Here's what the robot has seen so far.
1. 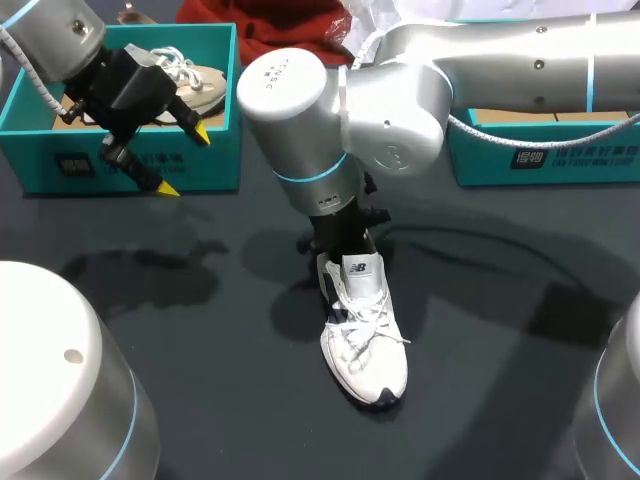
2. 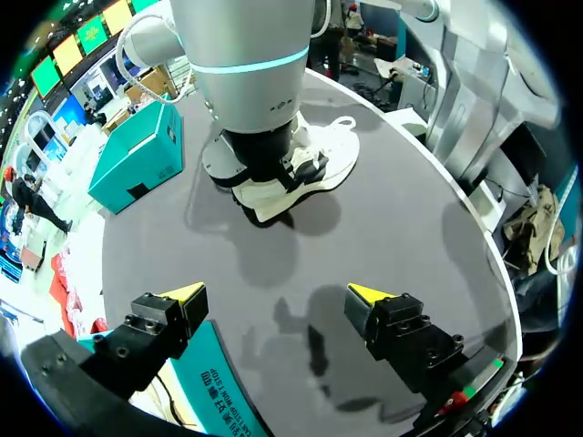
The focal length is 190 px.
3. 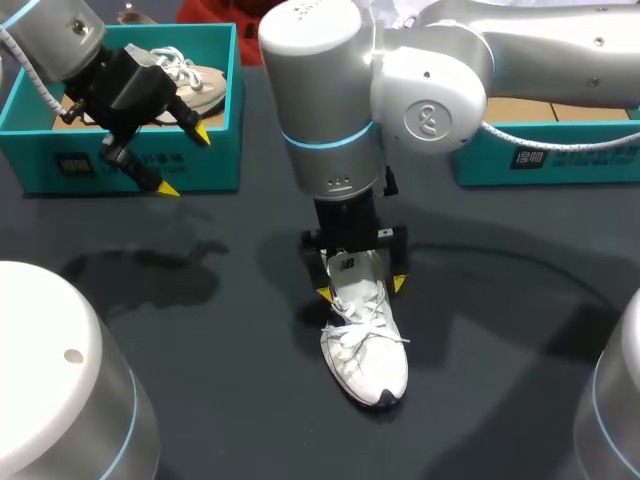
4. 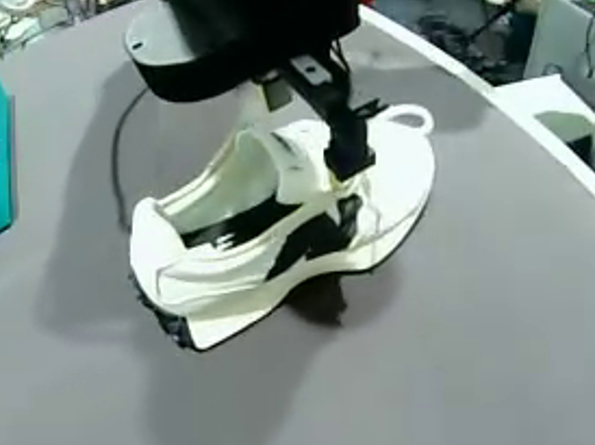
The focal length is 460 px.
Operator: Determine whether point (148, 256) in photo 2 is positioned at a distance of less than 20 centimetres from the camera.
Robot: No
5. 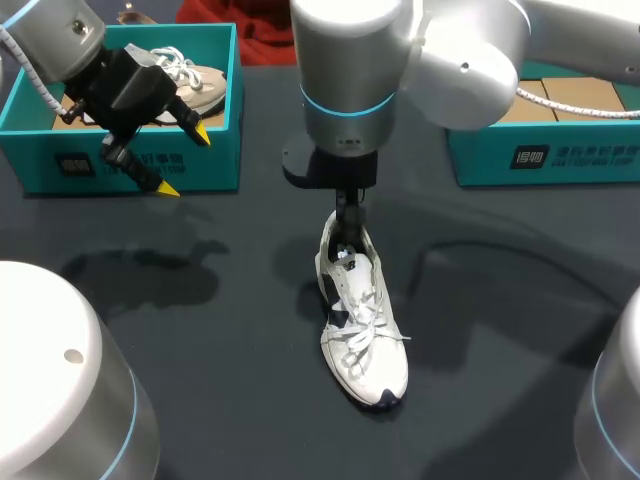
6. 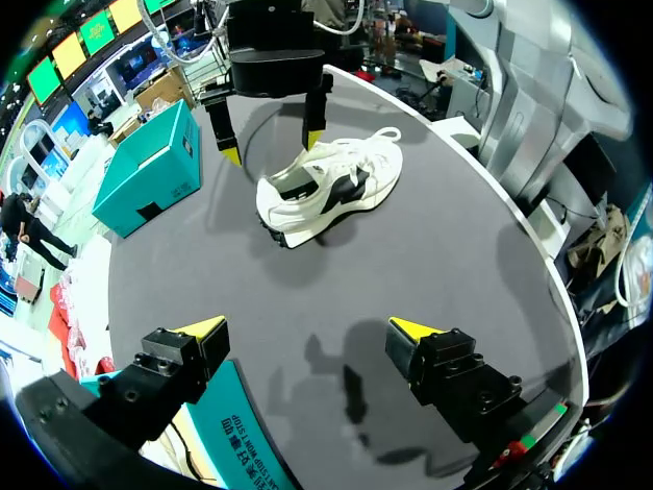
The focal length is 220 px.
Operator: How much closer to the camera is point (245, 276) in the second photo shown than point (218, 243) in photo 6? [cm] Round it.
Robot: 6
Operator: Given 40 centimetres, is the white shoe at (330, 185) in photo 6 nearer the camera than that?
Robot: Yes
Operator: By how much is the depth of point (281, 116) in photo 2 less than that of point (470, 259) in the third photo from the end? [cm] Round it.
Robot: 24
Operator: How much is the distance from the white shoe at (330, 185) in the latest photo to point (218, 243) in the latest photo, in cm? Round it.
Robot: 24
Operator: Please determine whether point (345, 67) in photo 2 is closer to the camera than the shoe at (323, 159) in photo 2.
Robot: No
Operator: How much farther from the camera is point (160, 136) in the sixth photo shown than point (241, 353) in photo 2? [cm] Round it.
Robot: 29
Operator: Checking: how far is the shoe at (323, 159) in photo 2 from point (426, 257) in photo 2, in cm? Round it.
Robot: 28
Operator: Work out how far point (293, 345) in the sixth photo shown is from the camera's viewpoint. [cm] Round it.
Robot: 30
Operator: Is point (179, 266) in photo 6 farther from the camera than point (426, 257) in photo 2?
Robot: Yes
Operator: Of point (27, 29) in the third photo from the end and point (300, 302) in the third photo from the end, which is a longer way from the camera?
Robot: point (27, 29) in the third photo from the end
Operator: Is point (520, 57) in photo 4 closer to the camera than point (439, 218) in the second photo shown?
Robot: No
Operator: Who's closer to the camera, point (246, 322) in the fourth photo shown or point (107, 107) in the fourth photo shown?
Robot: point (246, 322) in the fourth photo shown
